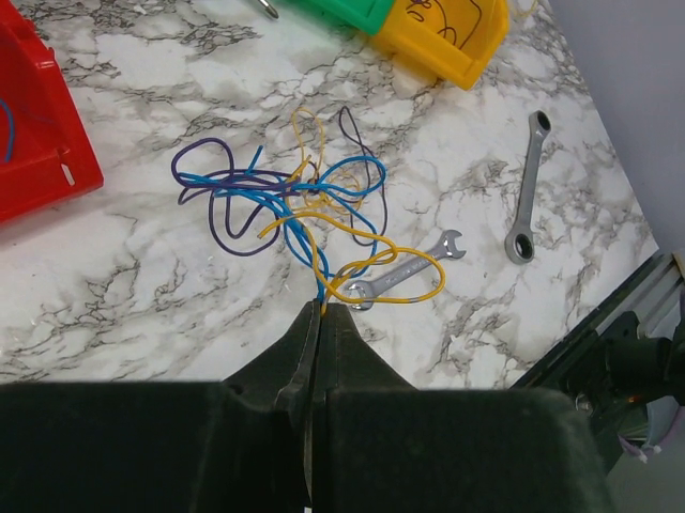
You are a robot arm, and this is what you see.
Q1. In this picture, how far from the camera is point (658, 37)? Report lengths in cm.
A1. 59.2cm

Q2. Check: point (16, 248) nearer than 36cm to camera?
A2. Yes

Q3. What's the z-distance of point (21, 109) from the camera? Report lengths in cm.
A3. 23.1cm

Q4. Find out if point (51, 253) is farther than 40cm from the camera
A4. No

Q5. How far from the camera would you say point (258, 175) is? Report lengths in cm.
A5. 31.4cm

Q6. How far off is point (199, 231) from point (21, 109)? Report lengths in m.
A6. 0.116m

